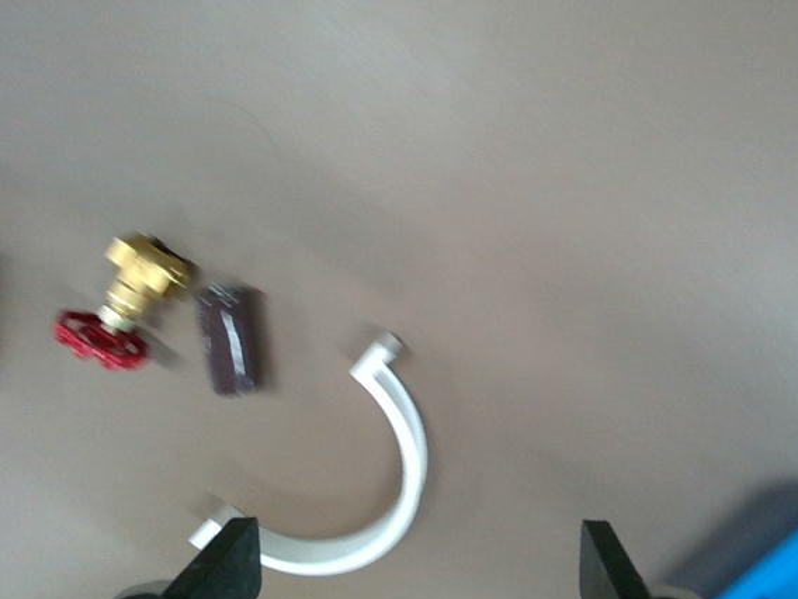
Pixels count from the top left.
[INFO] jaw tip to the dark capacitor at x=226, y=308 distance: 21 cm
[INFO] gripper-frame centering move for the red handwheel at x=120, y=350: 19 cm left, 4 cm up
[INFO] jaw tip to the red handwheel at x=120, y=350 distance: 25 cm
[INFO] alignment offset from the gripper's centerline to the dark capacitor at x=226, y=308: 12 cm left, 7 cm up
